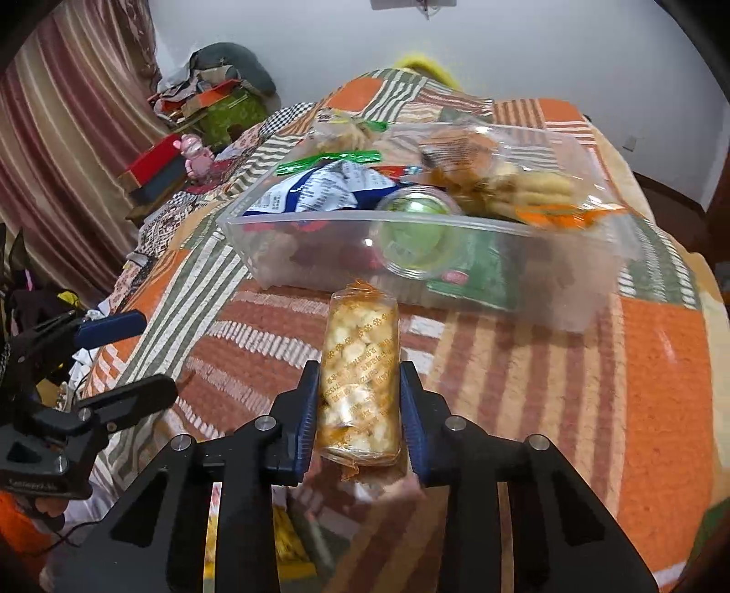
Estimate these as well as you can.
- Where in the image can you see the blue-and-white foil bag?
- column 319, row 189
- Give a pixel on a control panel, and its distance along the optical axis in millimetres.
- No control panel in this image
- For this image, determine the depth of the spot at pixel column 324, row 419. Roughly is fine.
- 98mm
